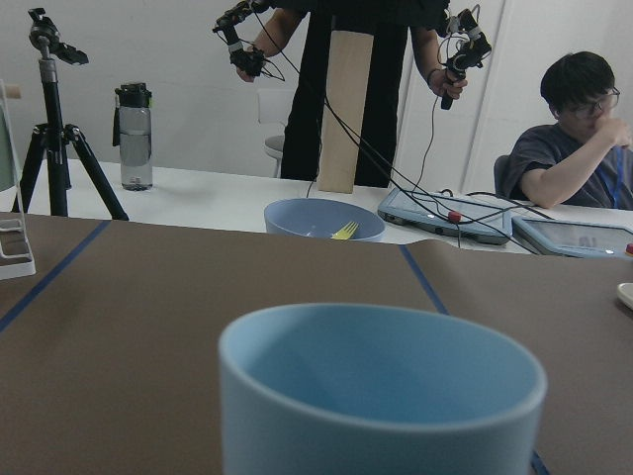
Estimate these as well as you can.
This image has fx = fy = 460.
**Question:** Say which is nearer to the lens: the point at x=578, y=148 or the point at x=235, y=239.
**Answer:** The point at x=235, y=239.

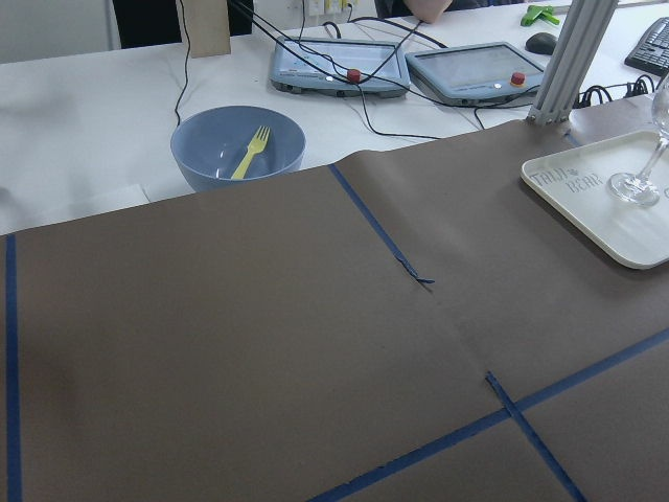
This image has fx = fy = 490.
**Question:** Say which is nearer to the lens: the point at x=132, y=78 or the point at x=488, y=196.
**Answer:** The point at x=488, y=196.

